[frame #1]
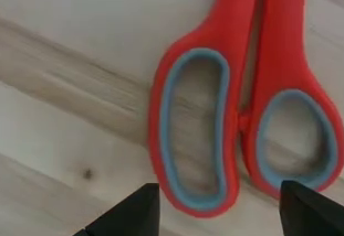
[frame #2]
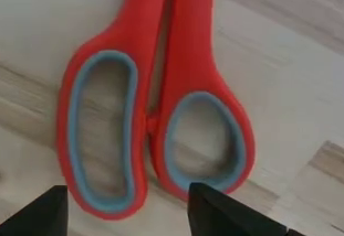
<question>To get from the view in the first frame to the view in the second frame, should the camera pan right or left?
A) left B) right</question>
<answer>B</answer>
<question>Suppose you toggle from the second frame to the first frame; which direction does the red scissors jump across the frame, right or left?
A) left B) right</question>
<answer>B</answer>
